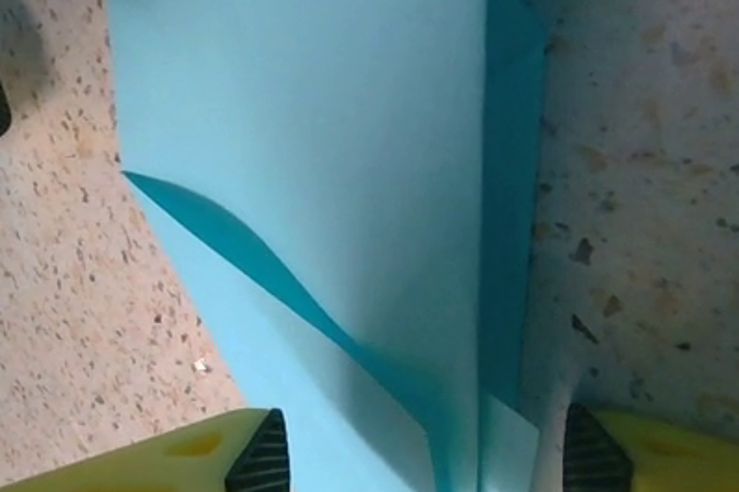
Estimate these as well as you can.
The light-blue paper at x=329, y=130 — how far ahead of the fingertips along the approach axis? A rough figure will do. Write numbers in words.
Three centimetres.
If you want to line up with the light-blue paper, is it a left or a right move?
Left.
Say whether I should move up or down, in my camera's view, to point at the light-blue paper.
Up.
